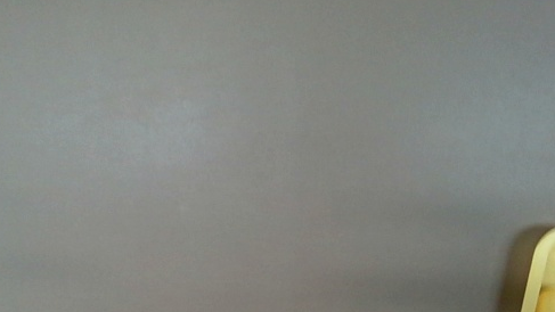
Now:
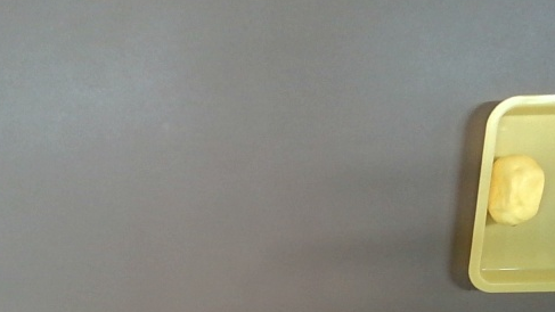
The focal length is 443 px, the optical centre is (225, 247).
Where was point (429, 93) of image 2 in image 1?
[470, 208]
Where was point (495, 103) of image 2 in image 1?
[547, 227]
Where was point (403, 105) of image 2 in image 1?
[440, 217]
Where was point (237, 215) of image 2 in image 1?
[246, 308]
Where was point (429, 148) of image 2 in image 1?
[465, 266]
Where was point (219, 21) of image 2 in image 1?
[249, 108]
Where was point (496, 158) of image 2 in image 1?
[543, 289]
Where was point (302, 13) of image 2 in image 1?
[338, 109]
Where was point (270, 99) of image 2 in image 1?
[294, 194]
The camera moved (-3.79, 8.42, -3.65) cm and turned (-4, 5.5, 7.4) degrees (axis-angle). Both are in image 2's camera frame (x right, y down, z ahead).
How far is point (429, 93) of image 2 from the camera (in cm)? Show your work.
In image 1: (470, 208)
Lens distortion: small
Corrected for the turn = (470, 208) rotated by (4, -5.5, -7.4) degrees = (411, 152)
Shift in y = 152 - 93 = 59 px
Pixels from centre = 152 - 247 = -95 px
Depth = (focal length * move down - pixels from centre * move ahead) / shift = (443 * 8.42 - (-95) * (-3.65)) / 59 = (3730.06 - 346.75) / 59 = 3383.31 / 59 = 57.3 cm
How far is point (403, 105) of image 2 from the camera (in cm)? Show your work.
In image 1: (440, 217)
Lens distortion: small
Corrected for the turn = (440, 217) rotated by (4, -5.5, -7.4) degrees = (384, 164)
Shift in y = 164 - 105 = 59 px
Pixels from centre = 164 - 247 = -83 px
Depth = (focal length * move down - pixels from centre * move ahead) / shift = (443 * 8.42 - (-83) * (-3.65)) / 59 = (3730.06 - 302.95) / 59 = 3427.11 / 59 = 58.1 cm
